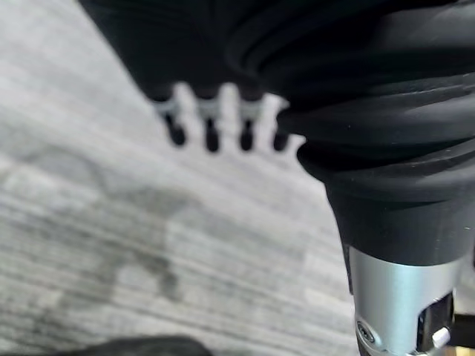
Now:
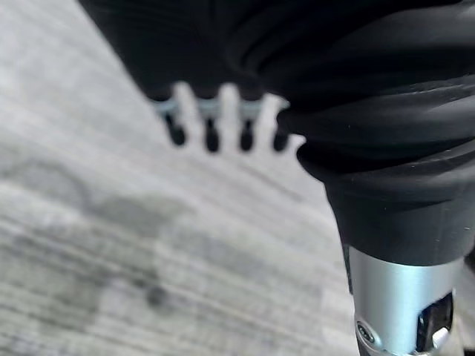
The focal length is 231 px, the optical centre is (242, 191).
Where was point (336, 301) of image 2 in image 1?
[320, 265]
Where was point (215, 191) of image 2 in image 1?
[195, 157]
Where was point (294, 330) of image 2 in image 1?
[275, 291]
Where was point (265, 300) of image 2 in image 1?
[246, 263]
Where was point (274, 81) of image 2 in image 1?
on the gripper
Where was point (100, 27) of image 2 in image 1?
on the gripper
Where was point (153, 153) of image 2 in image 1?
[127, 117]
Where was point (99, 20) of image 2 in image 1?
on the gripper
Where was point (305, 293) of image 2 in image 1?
[288, 257]
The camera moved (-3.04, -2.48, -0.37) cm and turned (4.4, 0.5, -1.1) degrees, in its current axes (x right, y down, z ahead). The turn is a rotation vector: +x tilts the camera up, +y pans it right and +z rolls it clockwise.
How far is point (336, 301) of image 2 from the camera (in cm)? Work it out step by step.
Match in image 1: (320, 265)
Lens distortion: small
With the camera's turn undone = (320, 265) rotated by (-4.4, -0.5, 1.1) degrees = (318, 286)
Parallax in x = 318 − 336 = -18 px
Pixels from centre = 318 − 242 = 76 px
Depth = (focal length × move right − pixels from centre × move ahead) ÷ parallax = (231 × (-3.04) − 76 × (-0.37)) ÷ (-18) = (-702.24 − (-28.12)) ÷ (-18) = -674.12 ÷ (-18) = 37.5 cm
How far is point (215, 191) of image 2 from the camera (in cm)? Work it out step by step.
Match in image 1: (195, 157)
Lens distortion: small
With the camera's turn undone = (195, 157) rotated by (-4.4, -0.5, 1.1) degrees = (194, 174)
Parallax in x = 194 − 215 = -21 px
Pixels from centre = 194 − 242 = -48 px
Depth = (focal length × move right − pixels from centre × move ahead) ÷ parallax = (231 × (-3.04) − (-48) × (-0.37)) ÷ (-21) = (-702.24 − 17.76) ÷ (-21) = -720 ÷ (-21) = 34.3 cm
